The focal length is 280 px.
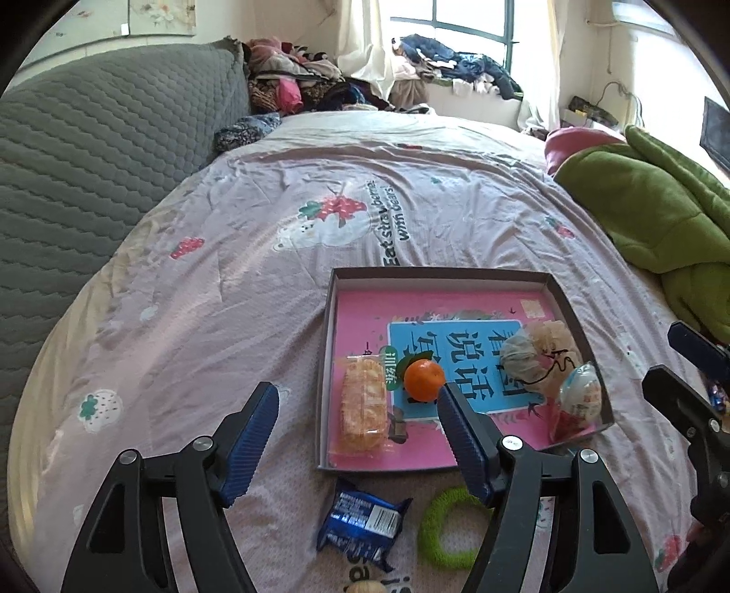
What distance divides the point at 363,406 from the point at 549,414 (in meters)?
0.195

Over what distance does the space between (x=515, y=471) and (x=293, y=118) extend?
1565 millimetres

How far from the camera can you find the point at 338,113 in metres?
1.185

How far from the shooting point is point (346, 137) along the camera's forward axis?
2.737 feet

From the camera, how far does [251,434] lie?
0.085 m

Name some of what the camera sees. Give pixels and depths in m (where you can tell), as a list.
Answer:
- blue snack packet [361,520]: 0.169 m
- green blanket [648,215]
- shallow box tray [440,273]: 0.336 m
- foil egg toy [580,402]: 0.187 m
- green ring [445,529]
- cracker packet [364,406]: 0.226 m

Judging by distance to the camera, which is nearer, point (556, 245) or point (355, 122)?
point (556, 245)

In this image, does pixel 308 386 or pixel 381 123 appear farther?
pixel 381 123

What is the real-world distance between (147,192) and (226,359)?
2.195 ft

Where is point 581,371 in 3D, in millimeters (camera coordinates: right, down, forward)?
(203, 55, 197)

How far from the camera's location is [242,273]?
368mm

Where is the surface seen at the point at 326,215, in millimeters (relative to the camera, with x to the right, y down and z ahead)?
(-58, -163, 454)

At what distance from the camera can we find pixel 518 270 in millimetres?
332

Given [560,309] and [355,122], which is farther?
[355,122]

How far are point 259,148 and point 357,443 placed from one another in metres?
0.955

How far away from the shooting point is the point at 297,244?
0.404 m

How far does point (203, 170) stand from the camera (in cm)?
67.3

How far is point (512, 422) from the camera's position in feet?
0.764
